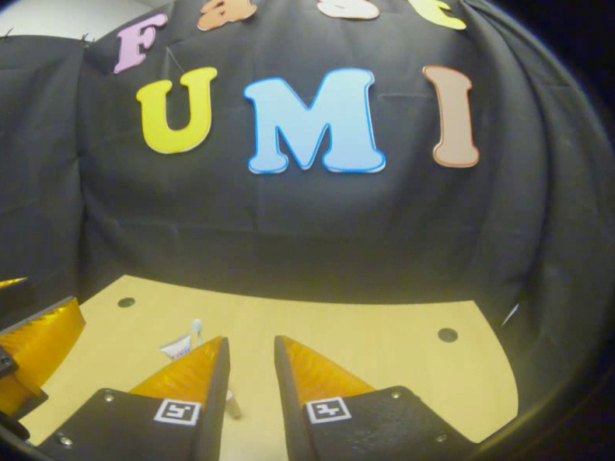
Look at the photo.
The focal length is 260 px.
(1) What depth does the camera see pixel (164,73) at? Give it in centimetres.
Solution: 52.0 centimetres.
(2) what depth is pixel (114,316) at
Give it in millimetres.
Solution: 480 millimetres.
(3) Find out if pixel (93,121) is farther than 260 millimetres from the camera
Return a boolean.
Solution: True
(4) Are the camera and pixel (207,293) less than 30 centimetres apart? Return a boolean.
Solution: False
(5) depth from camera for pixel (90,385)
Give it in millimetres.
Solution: 253 millimetres.
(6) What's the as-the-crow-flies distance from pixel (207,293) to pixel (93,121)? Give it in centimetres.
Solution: 83.9 centimetres.
